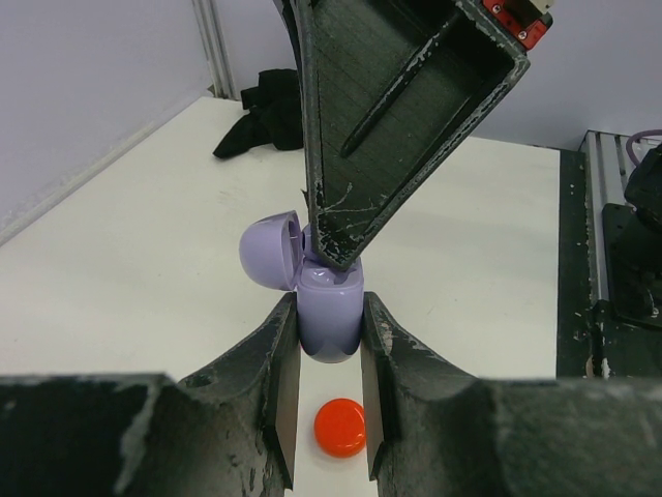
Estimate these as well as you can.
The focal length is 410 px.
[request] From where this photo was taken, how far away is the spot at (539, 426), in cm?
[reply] Roughly 3.2 centimetres.
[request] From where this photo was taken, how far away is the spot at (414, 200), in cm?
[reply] Roughly 57.8 centimetres.
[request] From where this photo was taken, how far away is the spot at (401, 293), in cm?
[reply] Roughly 46.2 centimetres.
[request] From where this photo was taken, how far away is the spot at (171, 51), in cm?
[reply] Roughly 75.6 centimetres.
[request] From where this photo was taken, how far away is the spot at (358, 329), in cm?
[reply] Roughly 12.0 centimetres.
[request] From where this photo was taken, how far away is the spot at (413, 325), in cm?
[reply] Roughly 43.2 centimetres.
